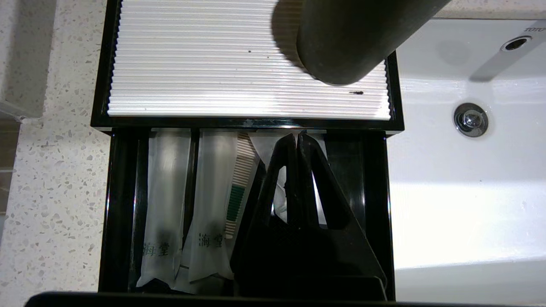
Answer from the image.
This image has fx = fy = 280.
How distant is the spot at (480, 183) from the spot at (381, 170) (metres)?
0.312 m

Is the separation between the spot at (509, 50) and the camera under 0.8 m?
yes

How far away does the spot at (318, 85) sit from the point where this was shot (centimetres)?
19.8 cm

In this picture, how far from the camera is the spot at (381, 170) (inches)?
8.5 in

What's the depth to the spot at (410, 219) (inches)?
15.4 in

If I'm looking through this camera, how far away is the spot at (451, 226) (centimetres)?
39.4 cm

